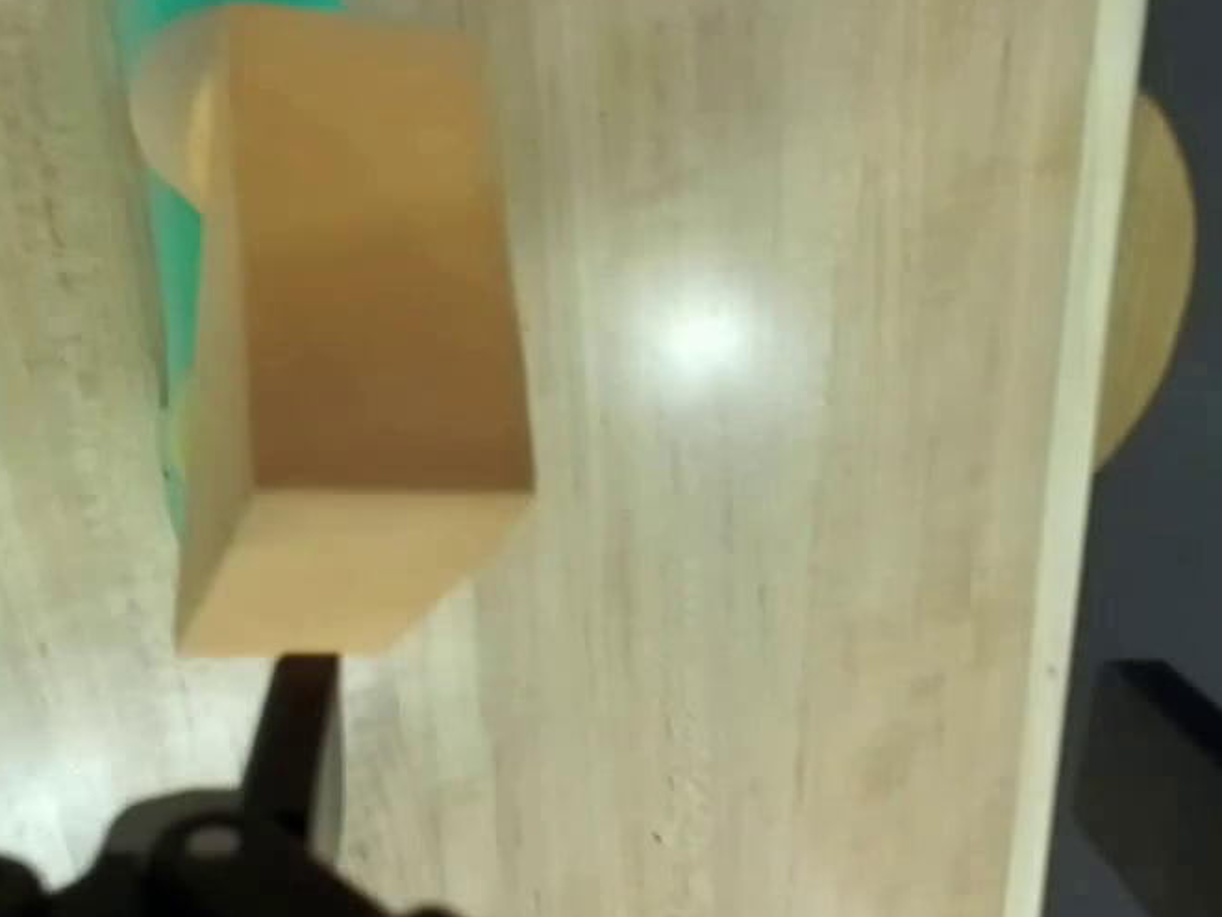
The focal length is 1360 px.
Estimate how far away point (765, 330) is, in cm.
41.8
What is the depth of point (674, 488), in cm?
43.1
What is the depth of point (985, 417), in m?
0.460
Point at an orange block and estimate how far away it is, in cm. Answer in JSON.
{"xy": [313, 121], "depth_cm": 17.6}
